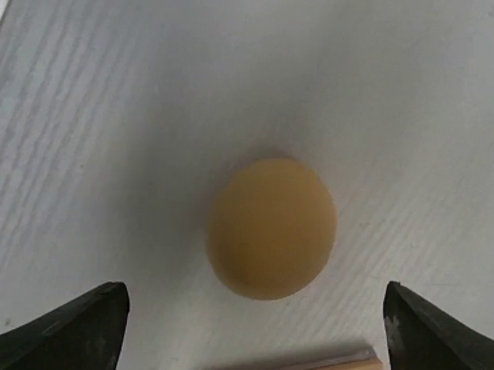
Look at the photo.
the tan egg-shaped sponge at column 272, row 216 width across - 3.9 centimeters
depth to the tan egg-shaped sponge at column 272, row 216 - 14.9 centimeters
